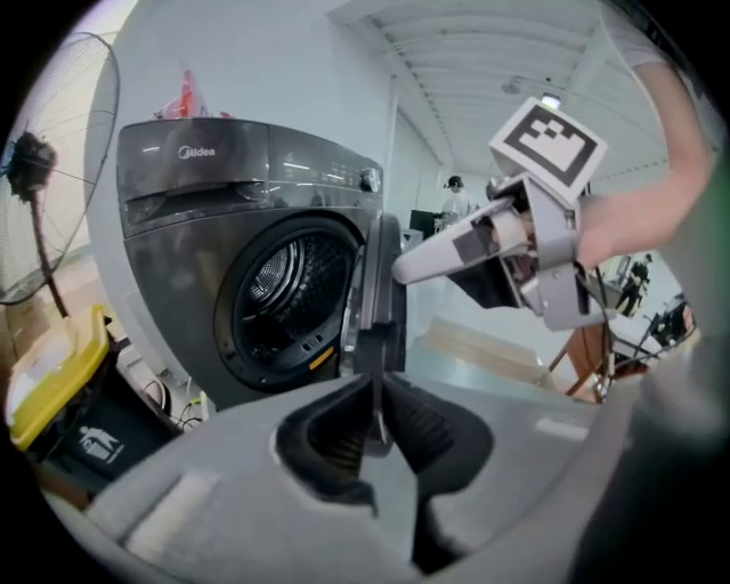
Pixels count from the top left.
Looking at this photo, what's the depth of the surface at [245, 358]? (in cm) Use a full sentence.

The z-distance from the camera to the surface at [245, 358] is 28.5 cm.

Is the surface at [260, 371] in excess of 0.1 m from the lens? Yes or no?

Yes.

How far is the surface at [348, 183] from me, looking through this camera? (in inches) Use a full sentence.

The z-distance from the camera to the surface at [348, 183] is 13.7 in.

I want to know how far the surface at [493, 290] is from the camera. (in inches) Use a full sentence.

Along the camera's viewing axis, the surface at [493, 290] is 5.7 in out.

